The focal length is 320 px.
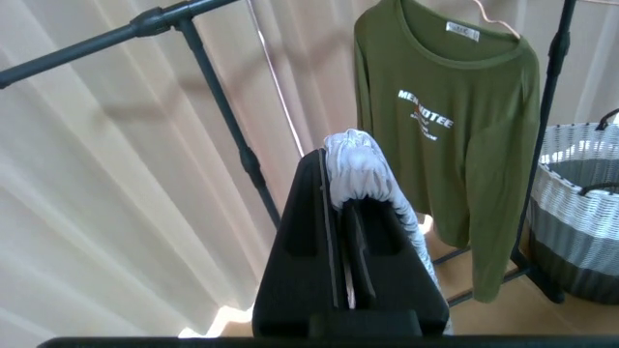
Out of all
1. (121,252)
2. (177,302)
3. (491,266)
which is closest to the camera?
(491,266)

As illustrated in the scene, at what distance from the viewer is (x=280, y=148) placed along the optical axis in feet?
2.88

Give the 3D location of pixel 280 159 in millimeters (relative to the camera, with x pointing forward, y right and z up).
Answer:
(905, -76, 45)

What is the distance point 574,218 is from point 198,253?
1.06 meters

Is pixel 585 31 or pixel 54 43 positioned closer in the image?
pixel 54 43

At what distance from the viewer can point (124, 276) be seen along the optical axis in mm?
984

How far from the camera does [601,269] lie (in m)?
0.85

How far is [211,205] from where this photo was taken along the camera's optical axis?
3.131ft

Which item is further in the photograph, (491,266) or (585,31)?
(585,31)

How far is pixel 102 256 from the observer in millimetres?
913

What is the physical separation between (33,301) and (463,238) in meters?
1.22

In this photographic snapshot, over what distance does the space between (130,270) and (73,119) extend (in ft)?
1.67

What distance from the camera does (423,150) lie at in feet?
2.34

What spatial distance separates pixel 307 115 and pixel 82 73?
1.610 ft

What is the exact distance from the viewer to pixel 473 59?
495mm

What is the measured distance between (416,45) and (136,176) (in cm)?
70.3

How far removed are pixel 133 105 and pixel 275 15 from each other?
37.0cm

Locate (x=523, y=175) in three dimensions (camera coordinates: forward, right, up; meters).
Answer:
(0.517, 0.356, -0.001)

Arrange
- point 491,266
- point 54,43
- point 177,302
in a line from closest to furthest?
point 54,43
point 491,266
point 177,302

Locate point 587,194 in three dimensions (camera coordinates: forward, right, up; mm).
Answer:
(748, 668, -48)

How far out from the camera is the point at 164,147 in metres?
0.79

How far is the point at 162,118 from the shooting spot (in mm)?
760

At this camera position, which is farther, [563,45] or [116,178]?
[116,178]
